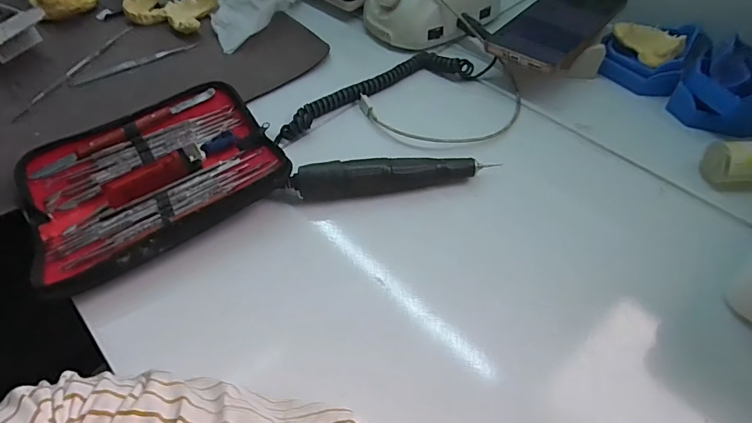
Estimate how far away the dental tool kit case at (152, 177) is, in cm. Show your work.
Opposite edges: (31, 283), (287, 155)
Real span ~ 23.8 cm
Span in the image = sqrt((287 - 31)**2 + (283 - 155)**2) = 286 px
Focal length ~ 450 px
Distance = focal length * real span / span in the image = 450 * 23.8 / 286 = 37.4 cm
